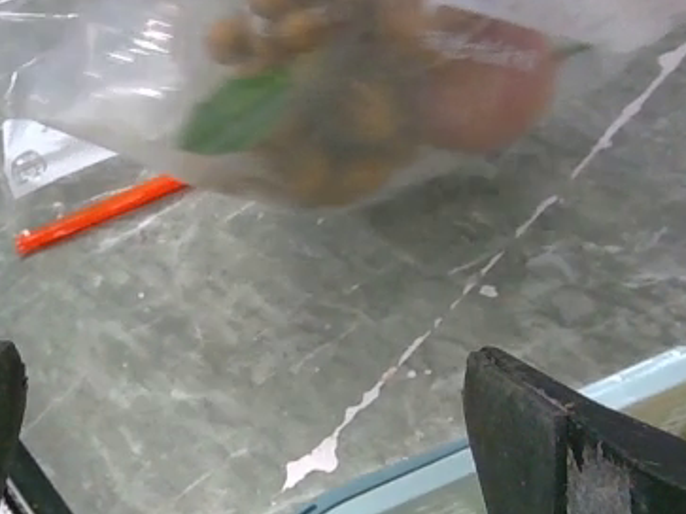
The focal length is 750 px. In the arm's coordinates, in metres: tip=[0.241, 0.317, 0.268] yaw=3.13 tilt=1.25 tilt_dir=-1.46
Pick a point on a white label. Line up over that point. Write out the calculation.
White label: at (40, 154)
Spot straight below the gripper: (436, 467)
Gap right in the image ≈ -0.230 m
Gap up in the image ≈ 0.198 m
Image right, in the arm's axes = (cos(yaw), sin(yaw)) = (cos(3.13), sin(3.13)) = (-1.000, 0.012)
Image up, in the arm's axes = (-sin(yaw), cos(yaw)) = (-0.012, -1.000)
Move = gap right × image right + gap up × image up = -0.230 × (-1.000, 0.012) + 0.198 × (-0.012, -1.000) = (0.228, -0.201) m
New position = tip + move = (0.241, 0.317) + (0.228, -0.201) = (0.469, 0.116) m
Distance to move = √(0.228² + (-0.201)²) = 0.304 m
Already lined up (within 0.02 m)? 0.304 ≥ 0.02, so no
